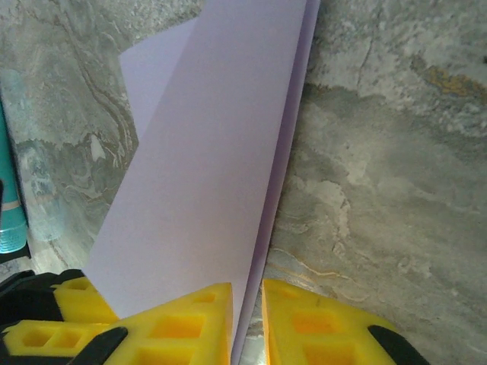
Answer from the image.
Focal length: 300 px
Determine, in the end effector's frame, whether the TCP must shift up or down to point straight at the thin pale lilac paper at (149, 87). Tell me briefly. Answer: The gripper should go up.
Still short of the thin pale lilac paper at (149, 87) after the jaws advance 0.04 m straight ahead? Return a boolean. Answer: True
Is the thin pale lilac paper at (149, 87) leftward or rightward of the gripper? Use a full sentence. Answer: Aligning the TCP with the thin pale lilac paper at (149, 87) requires a shift to the left.
